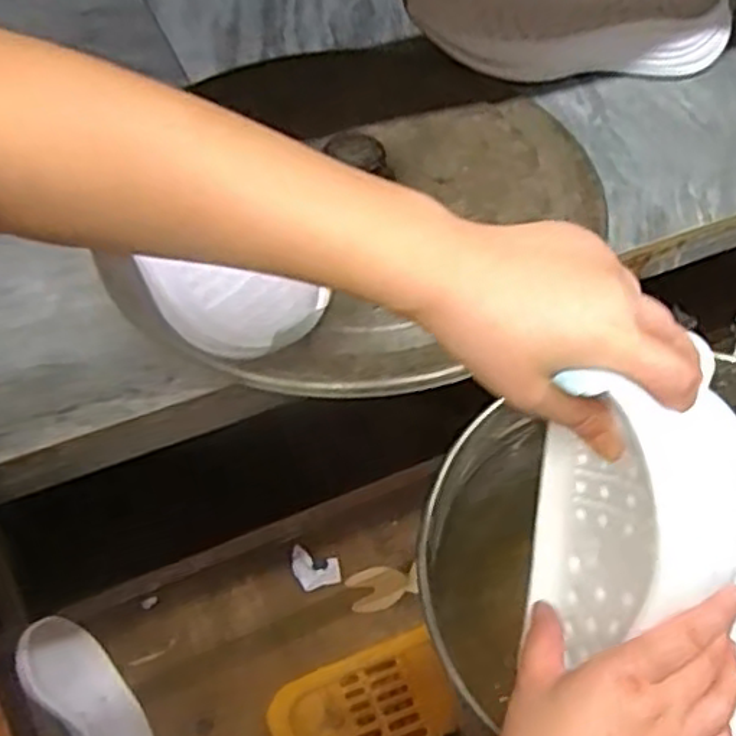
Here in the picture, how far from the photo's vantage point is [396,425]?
1.678m

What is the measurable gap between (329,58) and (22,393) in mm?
420

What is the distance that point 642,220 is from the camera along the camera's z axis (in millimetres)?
674

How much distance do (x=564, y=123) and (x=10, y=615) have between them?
55.24 inches

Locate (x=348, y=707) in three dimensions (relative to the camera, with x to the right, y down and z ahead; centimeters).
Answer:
(-2.5, 41.4, 97.1)

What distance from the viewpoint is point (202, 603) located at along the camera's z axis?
150.8 centimetres

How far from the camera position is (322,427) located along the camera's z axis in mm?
1689

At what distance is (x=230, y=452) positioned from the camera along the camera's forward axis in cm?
170.3

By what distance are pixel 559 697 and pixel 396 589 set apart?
3.856 ft

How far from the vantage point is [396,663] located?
0.999 metres

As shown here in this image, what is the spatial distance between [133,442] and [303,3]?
50.0 centimetres

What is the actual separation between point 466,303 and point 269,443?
1.393m

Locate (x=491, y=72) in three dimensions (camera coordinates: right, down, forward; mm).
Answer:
(120, -267, 801)

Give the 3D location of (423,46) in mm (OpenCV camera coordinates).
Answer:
(61, -300, 844)

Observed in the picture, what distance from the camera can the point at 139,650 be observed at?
57.93 inches

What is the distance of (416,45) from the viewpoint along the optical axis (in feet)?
2.779

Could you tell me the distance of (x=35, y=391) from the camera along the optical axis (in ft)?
1.981
